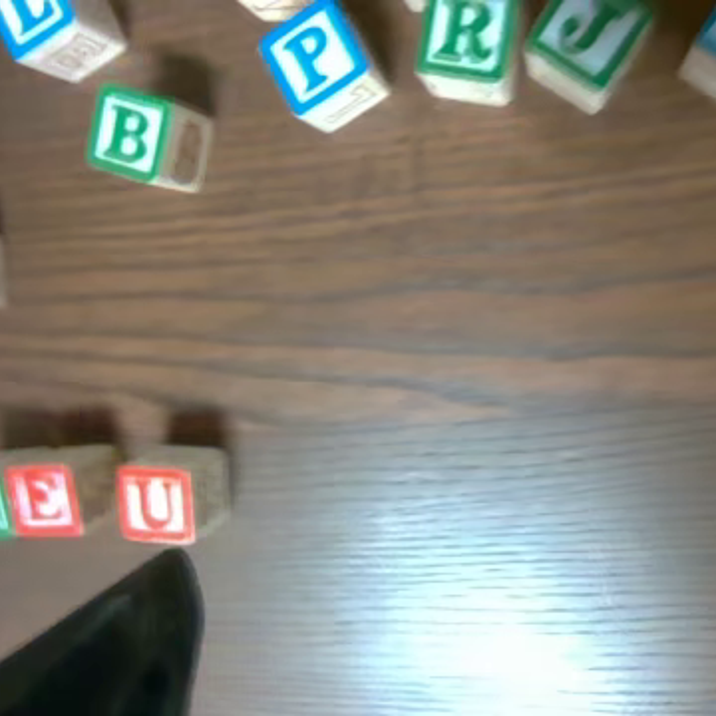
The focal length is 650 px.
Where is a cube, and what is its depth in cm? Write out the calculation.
Position in the image: (313, 50)
Edges: (282, 92), (361, 45)
Span in pixels = sqrt((361 - 282)^2 + (92 - 45)^2) = 92 px
True span ≈ 3.1 cm
Depth = focal length * true span / span in pixels = 650 * 3.1 / 92 = 21.9 cm
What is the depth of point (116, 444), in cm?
28.6
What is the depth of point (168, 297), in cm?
27.2
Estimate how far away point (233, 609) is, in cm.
28.8
